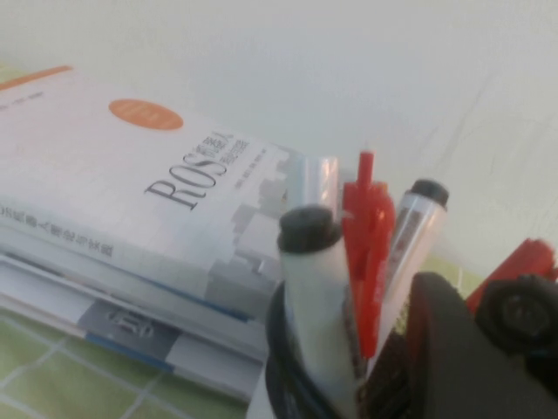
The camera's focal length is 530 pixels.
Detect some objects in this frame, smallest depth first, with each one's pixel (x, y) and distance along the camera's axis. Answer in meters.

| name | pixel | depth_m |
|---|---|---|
| white marker | [311, 245] | 0.120 |
| red pen | [368, 227] | 0.147 |
| red pen | [532, 257] | 0.174 |
| white marker | [421, 213] | 0.180 |
| white book | [127, 333] | 0.245 |
| white book | [173, 215] | 0.264 |

